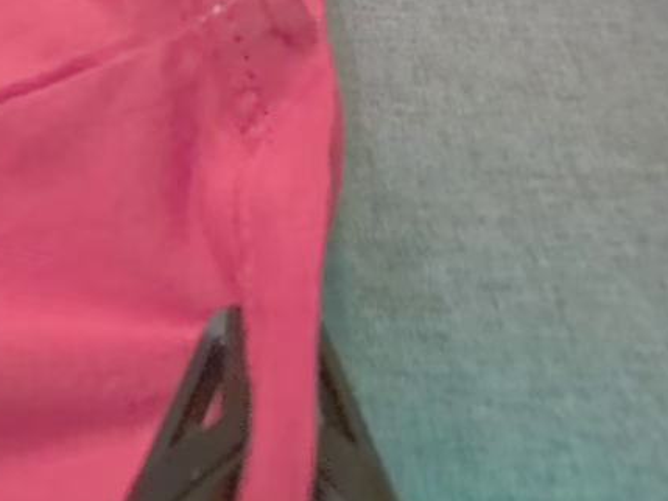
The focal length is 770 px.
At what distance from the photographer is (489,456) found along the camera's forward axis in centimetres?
11.5

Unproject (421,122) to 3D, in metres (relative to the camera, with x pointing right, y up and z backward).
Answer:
(0.016, 0.025, -0.151)

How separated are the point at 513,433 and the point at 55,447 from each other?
0.07 meters

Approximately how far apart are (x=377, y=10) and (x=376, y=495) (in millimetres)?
124

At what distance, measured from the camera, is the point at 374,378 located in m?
0.12

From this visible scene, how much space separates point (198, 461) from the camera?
75mm

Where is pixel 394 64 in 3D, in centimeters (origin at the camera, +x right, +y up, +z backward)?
(1.2, 3.8, -16.0)

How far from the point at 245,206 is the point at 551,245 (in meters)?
0.06

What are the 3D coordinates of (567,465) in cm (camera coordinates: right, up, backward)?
(3.4, -3.2, -11.6)

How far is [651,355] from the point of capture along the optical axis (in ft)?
0.42

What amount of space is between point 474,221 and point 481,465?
4.4 centimetres

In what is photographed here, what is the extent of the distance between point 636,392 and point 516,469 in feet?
0.08

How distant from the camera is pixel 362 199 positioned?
13.9 centimetres

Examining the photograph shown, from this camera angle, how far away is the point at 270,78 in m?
0.14

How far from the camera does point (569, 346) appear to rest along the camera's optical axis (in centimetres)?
12.6

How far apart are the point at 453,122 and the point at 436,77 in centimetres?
1.3

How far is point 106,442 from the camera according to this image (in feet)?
0.35

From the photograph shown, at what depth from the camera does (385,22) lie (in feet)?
0.55
